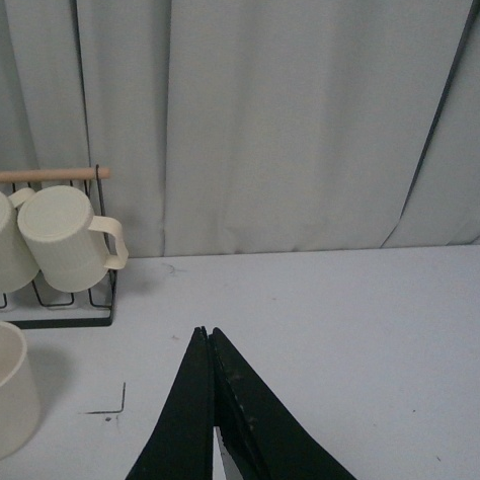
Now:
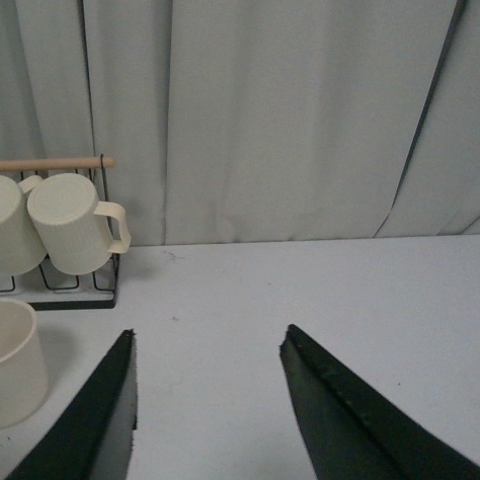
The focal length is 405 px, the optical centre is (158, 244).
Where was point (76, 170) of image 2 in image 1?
[70, 182]
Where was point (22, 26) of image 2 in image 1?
[12, 30]
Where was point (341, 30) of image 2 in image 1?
[350, 33]
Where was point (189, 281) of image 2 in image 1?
[190, 295]
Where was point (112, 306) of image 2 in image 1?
[109, 323]
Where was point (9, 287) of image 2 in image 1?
[1, 303]
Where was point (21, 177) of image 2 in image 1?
[13, 189]
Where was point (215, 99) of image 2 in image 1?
[216, 106]
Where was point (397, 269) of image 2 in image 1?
[407, 282]
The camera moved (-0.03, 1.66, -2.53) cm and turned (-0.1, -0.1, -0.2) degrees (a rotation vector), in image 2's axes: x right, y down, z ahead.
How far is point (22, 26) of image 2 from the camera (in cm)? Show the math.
Same point in image 1: (12, 30)
Lens distortion: small
Without the rotation = (12, 30) rotated by (0.1, 0.1, 0.2) degrees = (13, 29)
Disparity in x = 13 - 22 = -9 px, too small to triangulate
Estimated depth ≈ 43.2 cm
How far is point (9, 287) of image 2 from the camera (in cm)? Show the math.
Same point in image 1: (1, 303)
Lens distortion: small
Without the rotation = (1, 303) rotated by (0.1, 0.1, 0.2) degrees = (2, 302)
Disparity in y = 302 - 287 = 15 px
Pixels from centre = 302 - 244 = 58 px
Depth = (focal length · move down - pixels from centre · move ahead) / disparity = (405 · 1.66 - 58 · (-2.53)) / 15 = (672.3 - (-146.74)) / 15 = 819.04 / 15 = 54.6 cm
